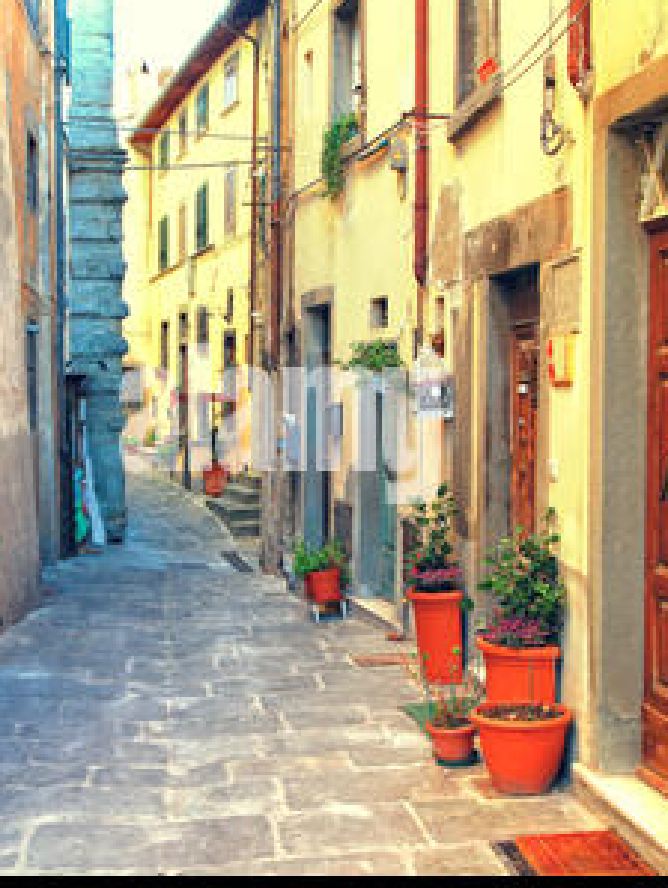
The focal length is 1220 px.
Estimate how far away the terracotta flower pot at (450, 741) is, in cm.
571.5
